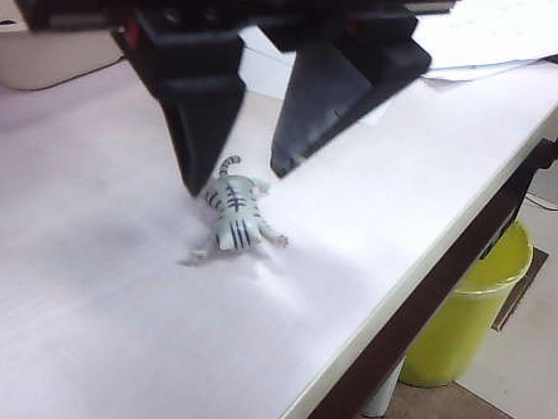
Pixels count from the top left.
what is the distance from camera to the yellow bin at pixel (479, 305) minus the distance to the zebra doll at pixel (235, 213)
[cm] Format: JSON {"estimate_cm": 59.9}
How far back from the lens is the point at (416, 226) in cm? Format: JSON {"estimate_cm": 27.8}
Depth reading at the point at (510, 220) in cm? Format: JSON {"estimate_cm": 46.4}
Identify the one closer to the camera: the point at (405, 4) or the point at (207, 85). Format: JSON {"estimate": "point at (207, 85)"}
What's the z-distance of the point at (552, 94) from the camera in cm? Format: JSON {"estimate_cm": 37.7}
